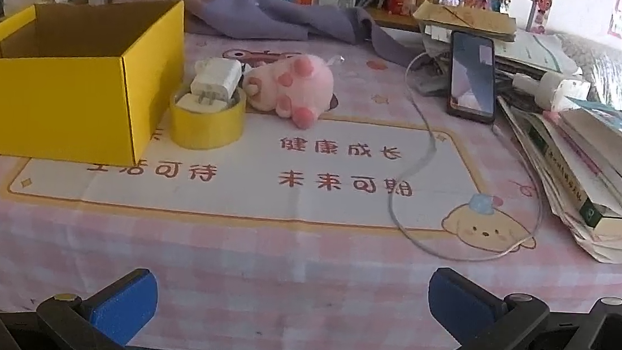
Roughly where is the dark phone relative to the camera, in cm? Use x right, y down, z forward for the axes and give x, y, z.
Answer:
(26.5, -11.9, 56.7)
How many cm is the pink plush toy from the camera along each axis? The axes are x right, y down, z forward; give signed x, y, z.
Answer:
(0.7, -9.6, 47.0)
